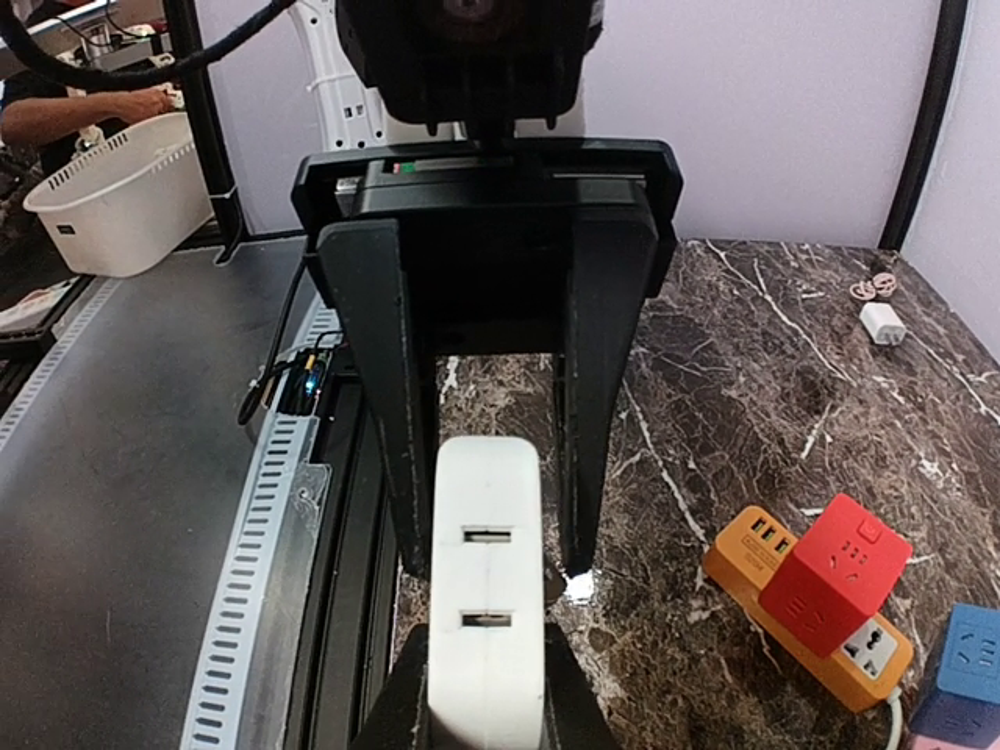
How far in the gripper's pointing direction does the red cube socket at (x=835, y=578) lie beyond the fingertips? The remaining forward travel before the fingers are even with the red cube socket at (x=835, y=578) is 9.1cm.
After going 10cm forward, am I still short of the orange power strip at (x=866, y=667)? no
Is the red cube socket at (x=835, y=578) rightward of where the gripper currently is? yes
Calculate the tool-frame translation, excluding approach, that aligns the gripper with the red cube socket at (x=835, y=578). The in-plane displacement from the gripper axis to the red cube socket at (x=835, y=578) amounts to 17.6cm to the right and 9.9cm down.
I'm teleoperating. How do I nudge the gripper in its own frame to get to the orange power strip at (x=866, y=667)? In the end effector's own frame, reaching the orange power strip at (x=866, y=667) takes a move of 22.9cm to the right, 17.2cm down and 7.3cm forward.
